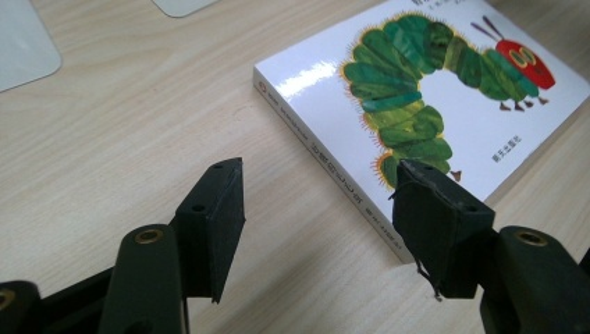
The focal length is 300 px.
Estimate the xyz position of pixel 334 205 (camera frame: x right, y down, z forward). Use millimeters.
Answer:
(20, 19, 155)

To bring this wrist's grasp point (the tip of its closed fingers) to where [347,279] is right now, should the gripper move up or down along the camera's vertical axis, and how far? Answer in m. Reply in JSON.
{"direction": "down", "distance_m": 0.045}

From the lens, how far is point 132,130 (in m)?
0.158

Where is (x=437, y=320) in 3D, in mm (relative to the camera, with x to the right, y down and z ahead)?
(66, 71, 138)

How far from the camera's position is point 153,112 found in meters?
0.164

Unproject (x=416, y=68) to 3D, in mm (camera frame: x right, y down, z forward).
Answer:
(72, -58, 177)

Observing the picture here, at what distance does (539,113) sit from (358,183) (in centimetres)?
12.4

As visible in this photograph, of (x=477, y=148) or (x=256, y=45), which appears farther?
(x=256, y=45)

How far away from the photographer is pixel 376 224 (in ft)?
0.491

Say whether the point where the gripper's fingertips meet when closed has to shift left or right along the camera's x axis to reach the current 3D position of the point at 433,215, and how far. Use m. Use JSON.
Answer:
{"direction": "right", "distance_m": 0.027}

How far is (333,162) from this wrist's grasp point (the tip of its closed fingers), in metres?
0.040

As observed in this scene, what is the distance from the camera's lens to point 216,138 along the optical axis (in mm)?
162

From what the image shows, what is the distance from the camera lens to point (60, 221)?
135 mm

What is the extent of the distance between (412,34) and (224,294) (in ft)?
0.604

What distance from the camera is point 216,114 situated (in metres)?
0.168

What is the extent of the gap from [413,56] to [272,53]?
0.286 ft

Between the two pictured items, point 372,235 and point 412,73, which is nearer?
point 372,235

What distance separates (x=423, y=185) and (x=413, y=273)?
3.16 inches

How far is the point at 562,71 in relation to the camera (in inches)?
7.63

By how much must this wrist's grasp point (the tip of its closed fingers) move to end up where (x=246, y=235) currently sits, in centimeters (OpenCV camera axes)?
(-3.2, 2.5, 3.0)

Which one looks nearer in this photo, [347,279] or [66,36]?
[347,279]

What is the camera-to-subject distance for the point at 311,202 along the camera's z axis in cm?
15.4

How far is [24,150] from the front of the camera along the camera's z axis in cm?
14.6

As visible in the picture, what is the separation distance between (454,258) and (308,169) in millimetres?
97

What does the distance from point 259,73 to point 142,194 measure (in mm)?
86

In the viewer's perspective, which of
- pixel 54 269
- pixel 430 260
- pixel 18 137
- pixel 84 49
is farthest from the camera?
pixel 84 49

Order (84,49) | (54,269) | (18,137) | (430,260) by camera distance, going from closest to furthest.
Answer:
1. (430,260)
2. (54,269)
3. (18,137)
4. (84,49)
